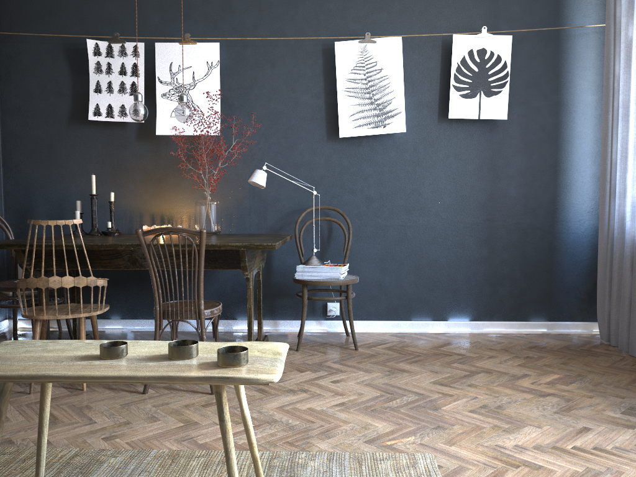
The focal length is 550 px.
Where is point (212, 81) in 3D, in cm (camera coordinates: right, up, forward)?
(-74, 117, 388)

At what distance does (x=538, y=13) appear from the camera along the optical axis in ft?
12.6

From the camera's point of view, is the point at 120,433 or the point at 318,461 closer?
the point at 318,461

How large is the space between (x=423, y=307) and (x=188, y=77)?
2.35 meters

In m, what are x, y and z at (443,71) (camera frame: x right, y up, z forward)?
(0.89, 1.25, 3.91)

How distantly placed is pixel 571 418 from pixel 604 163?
2.04 meters

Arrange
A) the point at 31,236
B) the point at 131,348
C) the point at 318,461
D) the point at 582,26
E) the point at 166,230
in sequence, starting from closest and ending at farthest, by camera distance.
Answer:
the point at 131,348, the point at 318,461, the point at 166,230, the point at 582,26, the point at 31,236

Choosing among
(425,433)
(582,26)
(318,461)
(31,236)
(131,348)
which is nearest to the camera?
(131,348)

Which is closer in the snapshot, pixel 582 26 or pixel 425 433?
pixel 425 433

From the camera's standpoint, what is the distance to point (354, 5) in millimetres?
3898

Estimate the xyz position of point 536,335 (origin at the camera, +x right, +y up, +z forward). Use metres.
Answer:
(1.56, -0.63, 3.92)

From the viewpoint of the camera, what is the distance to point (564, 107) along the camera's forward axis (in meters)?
3.89

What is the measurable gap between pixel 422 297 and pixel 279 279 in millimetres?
1053

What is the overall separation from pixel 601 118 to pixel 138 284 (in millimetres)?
3543

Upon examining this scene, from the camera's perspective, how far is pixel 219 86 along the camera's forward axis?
3.88 m

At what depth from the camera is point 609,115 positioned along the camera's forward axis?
3.65 m

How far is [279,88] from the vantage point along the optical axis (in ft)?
13.0

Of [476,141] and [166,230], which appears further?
[476,141]

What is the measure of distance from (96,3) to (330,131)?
1.92m

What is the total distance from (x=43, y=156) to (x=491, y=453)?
3636mm

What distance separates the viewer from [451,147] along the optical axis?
12.9 ft

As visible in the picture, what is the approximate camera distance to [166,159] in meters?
4.02

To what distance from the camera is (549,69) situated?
388cm
